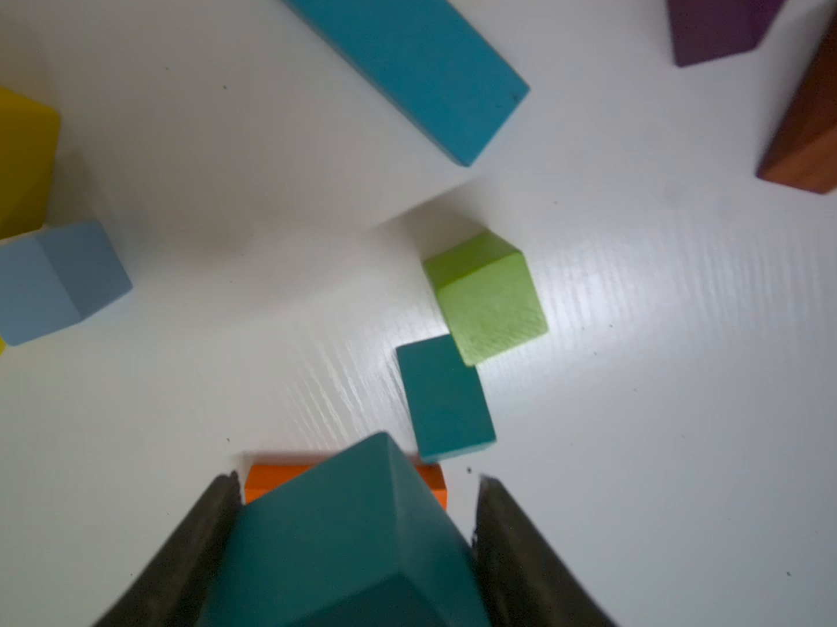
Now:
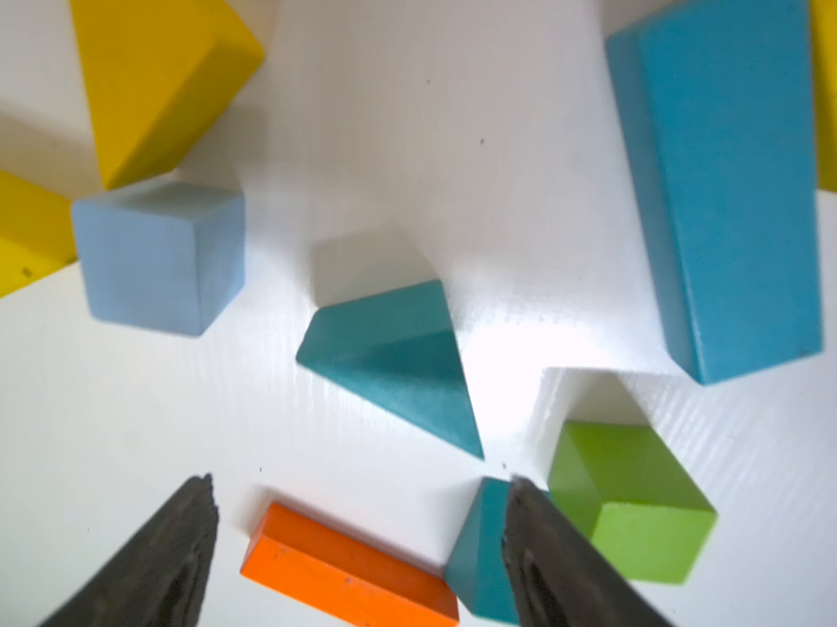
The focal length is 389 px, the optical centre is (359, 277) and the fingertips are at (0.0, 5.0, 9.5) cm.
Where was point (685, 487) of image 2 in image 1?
[502, 248]
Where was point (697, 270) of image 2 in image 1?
[395, 85]
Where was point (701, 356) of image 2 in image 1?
[446, 144]
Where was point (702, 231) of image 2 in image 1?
[383, 57]
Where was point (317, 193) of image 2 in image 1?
[150, 186]
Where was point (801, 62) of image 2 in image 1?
out of view
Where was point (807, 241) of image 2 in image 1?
[454, 20]
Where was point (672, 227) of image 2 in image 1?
[361, 64]
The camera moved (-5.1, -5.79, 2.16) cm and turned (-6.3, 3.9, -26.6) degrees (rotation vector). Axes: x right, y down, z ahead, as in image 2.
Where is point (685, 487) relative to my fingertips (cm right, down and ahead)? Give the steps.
In image 1: (502, 248)
Lens distortion: small
With the camera's turn undone = (502, 248) rotated by (6.3, -3.9, 26.6) degrees = (482, 268)
Parallax in y = 268 - 487 = -219 px
Pixels from centre = 268 - 277 = -9 px
Depth = (focal length * move down - pixels from centre * move ahead) / parallax = (389 * (-5.79) - (-9) * 2.16) / (-219) = (-2252.31 - (-19.44)) / (-219) = -2232.87 / (-219) = 10.2 cm
Right of the camera ~ 8.6 cm
Down from the camera ~ 5.2 cm
Offset = (right, down, depth) - fingertips = (8.6, 5.2, 10.2) - (0.0, 5.0, 9.5) = (8.6, 0.2, 0.7) cm
Between the fingers? no
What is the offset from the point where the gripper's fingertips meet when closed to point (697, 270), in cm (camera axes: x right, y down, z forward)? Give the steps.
In image 1: (395, 85)
Lens distortion: small
With the camera's turn undone = (395, 85) rotated by (6.3, -3.9, 26.6) degrees = (467, 66)
Parallax in x = 467 - 697 = -230 px
Pixels from centre = 467 - 359 = 108 px
Depth = (focal length * move right - pixels from centre * move ahead) / parallax = (389 * (-5.1) - 108 * 2.16) / (-230) = (-1983.9 - 233.28) / (-230) = -2217.18 / (-230) = 9.6 cm
Right of the camera = (x - centre x) * depth / focal length = (697 - 359) * 9.6 / 389 = 8.3 cm
Down from the camera = (y - centre y) * depth / focal length = (270 - 277) * 9.6 / 389 = -0.2 cm
Offset = (right, down, depth) - fingertips = (8.3, -0.2, 9.6) - (0.0, 5.0, 9.5) = (8.3, -5.2, 0.1) cm
Between the fingers? no
